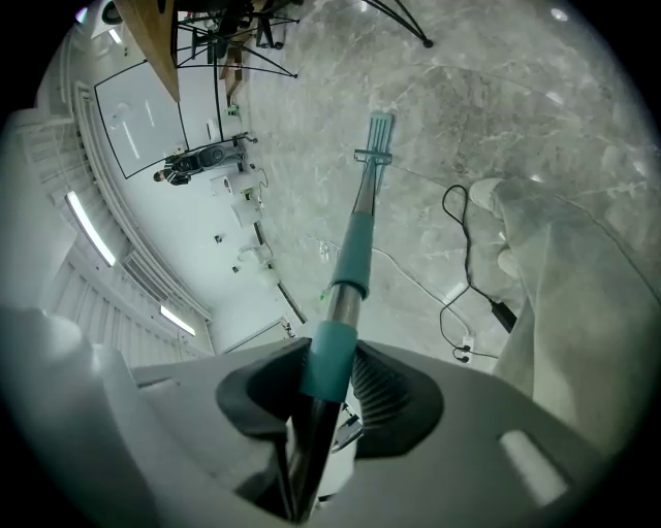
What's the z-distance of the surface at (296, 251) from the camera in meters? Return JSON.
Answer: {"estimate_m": 2.06}
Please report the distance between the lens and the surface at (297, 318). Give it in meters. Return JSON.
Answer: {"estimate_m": 4.29}
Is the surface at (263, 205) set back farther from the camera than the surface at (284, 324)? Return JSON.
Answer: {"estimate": false}
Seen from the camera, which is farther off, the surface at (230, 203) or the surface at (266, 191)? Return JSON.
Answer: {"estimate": "surface at (230, 203)"}
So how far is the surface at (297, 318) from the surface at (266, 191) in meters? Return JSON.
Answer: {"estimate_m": 3.47}
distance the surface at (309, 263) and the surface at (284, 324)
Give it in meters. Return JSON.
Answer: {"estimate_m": 3.27}
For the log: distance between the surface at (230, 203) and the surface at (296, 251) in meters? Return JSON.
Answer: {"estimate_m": 2.37}
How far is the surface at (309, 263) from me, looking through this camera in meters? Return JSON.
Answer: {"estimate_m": 1.88}
